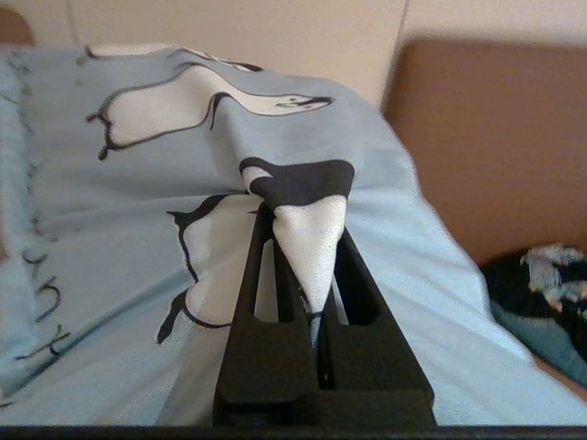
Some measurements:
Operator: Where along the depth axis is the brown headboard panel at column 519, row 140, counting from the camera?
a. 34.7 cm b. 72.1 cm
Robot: b.
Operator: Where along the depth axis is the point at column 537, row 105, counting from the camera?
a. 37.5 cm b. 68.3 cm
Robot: b.
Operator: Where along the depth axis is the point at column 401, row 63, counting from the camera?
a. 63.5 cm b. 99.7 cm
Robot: a.
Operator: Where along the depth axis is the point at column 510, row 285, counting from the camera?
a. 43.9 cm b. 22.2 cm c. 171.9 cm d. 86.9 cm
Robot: d.
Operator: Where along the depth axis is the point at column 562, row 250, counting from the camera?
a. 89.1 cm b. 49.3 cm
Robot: a.
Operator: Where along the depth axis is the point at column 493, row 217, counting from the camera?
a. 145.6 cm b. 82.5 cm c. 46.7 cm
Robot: b.
